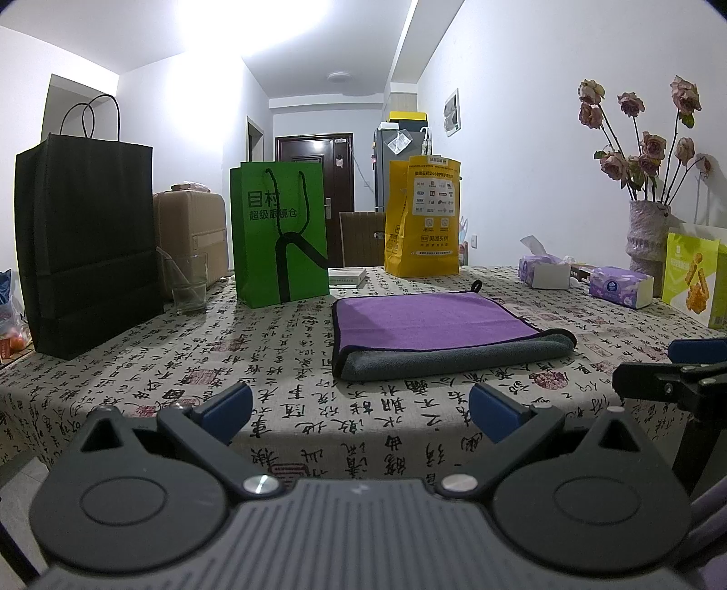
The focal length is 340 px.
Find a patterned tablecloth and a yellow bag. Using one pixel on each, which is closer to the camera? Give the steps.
Patterned tablecloth: at (282, 363), depth ≈ 37.9 cm
Yellow bag: at (423, 218), depth ≈ 80.4 cm
Compare the depths: 37.9 < 80.4
Answer: patterned tablecloth
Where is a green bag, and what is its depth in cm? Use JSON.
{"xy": [280, 232], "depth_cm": 60.7}
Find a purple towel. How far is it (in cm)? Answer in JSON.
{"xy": [427, 320], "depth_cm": 50.9}
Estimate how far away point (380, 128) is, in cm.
320.7
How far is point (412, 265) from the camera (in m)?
0.85
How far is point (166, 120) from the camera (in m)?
2.54
